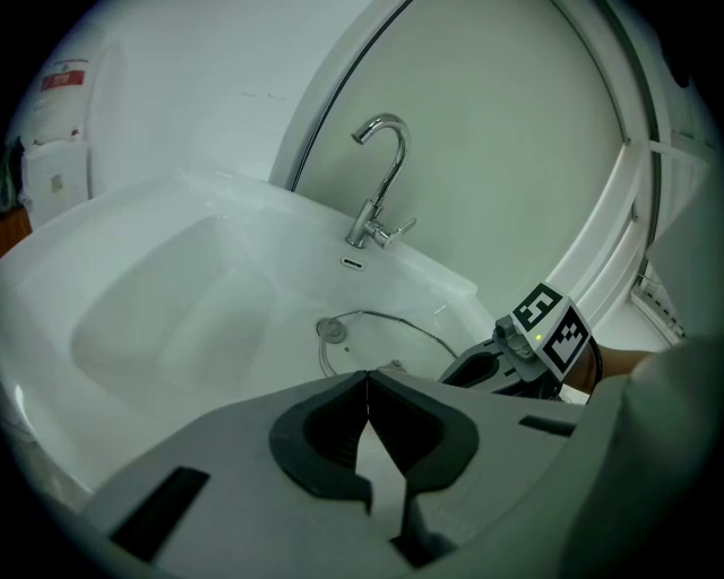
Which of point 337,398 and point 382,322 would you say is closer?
point 337,398

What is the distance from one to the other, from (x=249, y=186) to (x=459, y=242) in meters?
0.722

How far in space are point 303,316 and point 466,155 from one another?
0.708 metres

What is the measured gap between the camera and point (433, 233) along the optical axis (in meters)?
0.595

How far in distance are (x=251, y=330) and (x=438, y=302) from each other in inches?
18.03

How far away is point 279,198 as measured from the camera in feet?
1.128

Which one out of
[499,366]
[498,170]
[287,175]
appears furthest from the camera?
[498,170]

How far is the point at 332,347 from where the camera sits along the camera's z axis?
1.074 feet

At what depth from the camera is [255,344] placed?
0.244 m

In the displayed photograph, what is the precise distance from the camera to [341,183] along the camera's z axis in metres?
0.477

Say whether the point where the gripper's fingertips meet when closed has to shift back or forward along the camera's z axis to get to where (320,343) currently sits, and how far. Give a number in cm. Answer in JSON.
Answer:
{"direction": "forward", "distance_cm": 21.2}

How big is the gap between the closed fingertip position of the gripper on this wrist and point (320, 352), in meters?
0.225

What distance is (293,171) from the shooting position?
42.4 centimetres

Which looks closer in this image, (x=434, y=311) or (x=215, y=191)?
(x=215, y=191)

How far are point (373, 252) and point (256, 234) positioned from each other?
0.879 ft

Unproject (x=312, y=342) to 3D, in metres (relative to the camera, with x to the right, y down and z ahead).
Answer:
(-0.098, 0.103, 0.315)

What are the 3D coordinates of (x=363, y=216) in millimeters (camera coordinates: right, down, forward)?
(0, -158, 355)

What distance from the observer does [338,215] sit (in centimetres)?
39.6

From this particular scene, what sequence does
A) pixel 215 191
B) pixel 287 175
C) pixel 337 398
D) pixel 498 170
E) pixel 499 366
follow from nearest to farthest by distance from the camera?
pixel 337 398 → pixel 499 366 → pixel 215 191 → pixel 287 175 → pixel 498 170

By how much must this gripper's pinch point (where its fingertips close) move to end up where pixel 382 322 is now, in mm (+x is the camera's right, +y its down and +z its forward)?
(42, 34, 323)

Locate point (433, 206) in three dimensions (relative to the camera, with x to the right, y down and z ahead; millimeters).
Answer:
(246, -289, 539)

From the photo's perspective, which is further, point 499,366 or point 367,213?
point 367,213

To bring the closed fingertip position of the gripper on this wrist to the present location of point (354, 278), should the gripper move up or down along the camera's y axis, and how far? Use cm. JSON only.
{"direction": "up", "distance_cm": 7.7}

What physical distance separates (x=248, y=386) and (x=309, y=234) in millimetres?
294

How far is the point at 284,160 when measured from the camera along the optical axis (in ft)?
1.144

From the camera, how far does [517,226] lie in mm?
601

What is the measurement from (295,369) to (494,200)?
0.841m
